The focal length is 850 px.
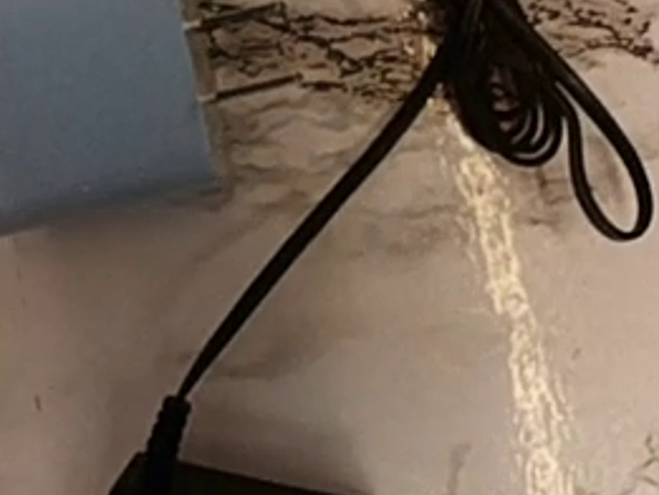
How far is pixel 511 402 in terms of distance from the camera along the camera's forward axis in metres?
0.16

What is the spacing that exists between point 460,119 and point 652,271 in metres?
0.05

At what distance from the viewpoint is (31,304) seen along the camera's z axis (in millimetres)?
159

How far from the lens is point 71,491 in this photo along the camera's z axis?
0.16 metres

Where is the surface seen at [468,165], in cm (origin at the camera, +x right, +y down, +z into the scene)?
(2.6, -1.5, 15.5)

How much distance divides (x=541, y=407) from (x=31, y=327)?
0.10 meters

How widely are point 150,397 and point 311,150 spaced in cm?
5.6

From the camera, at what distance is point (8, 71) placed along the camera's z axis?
0.13 meters

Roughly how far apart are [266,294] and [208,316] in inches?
0.70

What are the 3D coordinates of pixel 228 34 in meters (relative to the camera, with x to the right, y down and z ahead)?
(-0.018, -0.039, 0.153)

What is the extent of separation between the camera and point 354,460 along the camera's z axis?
161 millimetres

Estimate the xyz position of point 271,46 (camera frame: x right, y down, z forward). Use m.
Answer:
(-0.011, -0.037, 0.154)

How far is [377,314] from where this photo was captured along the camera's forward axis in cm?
15.8

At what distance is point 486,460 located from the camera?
6.32 inches

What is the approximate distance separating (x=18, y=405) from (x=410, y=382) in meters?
0.08

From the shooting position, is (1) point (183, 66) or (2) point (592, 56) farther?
(2) point (592, 56)

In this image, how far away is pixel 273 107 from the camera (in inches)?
6.09

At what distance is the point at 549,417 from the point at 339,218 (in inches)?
2.20

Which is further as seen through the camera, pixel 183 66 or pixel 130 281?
pixel 130 281

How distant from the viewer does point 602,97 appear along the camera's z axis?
15.4cm

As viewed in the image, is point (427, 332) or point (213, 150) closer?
point (213, 150)
